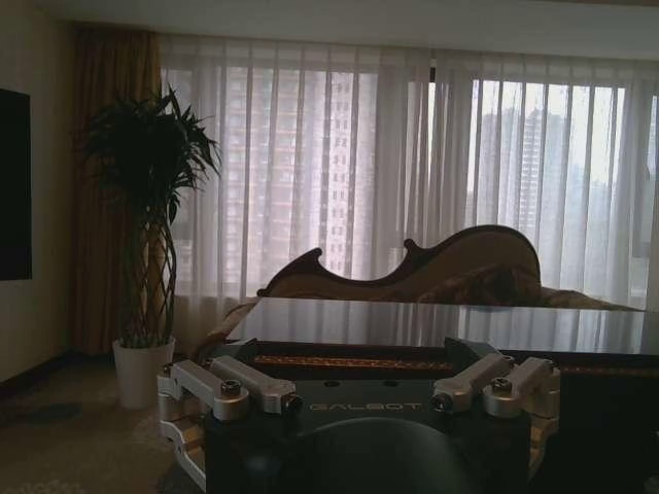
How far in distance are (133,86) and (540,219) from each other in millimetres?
3049

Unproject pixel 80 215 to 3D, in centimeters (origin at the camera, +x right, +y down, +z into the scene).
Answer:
(-169.3, -25.3, 273.8)

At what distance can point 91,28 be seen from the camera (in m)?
2.682

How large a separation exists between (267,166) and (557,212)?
2186 mm

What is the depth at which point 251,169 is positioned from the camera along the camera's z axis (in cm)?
292.7

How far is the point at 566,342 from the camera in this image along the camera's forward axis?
2.720ft

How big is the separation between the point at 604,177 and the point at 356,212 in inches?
74.61

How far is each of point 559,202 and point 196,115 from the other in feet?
8.964

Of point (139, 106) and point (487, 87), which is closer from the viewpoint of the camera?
point (139, 106)

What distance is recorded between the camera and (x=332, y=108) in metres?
2.923

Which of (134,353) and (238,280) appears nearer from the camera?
(134,353)

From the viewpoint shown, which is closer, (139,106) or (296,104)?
(139,106)

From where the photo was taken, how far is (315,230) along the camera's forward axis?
297.2cm

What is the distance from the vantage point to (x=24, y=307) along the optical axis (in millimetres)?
2406

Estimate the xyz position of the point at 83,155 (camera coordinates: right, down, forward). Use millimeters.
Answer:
(-1651, -651, 2701)

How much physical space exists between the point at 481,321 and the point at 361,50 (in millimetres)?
2515

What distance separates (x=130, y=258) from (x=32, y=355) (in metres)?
1.016

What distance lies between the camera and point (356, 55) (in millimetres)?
2906

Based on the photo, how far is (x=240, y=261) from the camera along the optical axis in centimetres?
296.4

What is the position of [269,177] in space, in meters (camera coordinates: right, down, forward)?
(-0.441, -0.544, 2.934)

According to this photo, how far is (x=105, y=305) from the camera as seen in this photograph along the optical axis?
2802 millimetres
